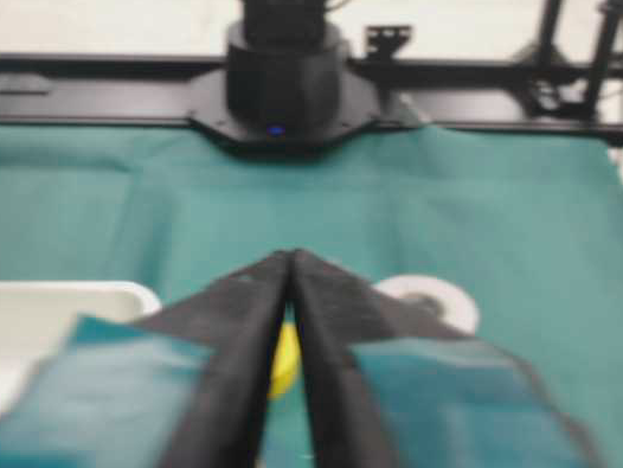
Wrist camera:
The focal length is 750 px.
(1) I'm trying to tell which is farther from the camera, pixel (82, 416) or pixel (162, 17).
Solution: Pixel (162, 17)
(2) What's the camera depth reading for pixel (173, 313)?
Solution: Approximately 11.3 centimeters
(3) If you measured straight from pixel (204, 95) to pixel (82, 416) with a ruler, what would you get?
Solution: Approximately 77.7 centimeters
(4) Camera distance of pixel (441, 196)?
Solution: Approximately 70.2 centimeters
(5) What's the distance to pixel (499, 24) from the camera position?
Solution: Approximately 280.1 centimeters
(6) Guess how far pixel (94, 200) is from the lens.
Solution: Approximately 68.3 centimeters
